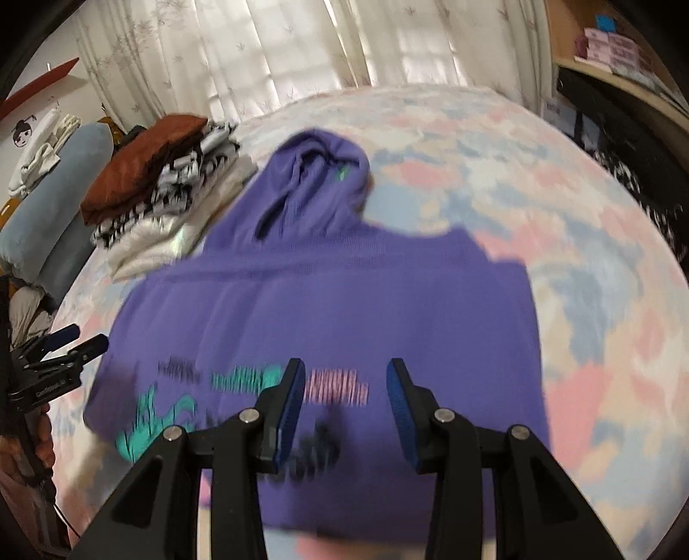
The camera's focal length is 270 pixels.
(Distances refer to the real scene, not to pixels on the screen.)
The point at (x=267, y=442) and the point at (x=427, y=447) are 1.9 inches apart.
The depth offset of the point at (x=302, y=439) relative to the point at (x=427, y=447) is 3.5 inches.
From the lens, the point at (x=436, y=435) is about 2.8 inches away.
